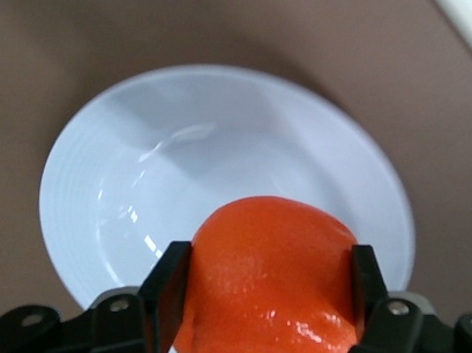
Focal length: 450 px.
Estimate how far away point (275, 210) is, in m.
0.16
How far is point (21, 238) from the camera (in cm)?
30.6
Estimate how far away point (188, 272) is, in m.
0.15
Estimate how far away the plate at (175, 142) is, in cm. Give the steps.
Actual size: about 20.2 cm
Opposite edges: (41, 193), (395, 171)
Apparent size = sqrt((395 - 41)^2 + (193 - 171)^2) = 355 px
Distance = focal length * actual size / apparent size = 450 * 20.2 / 355 = 25.6 cm
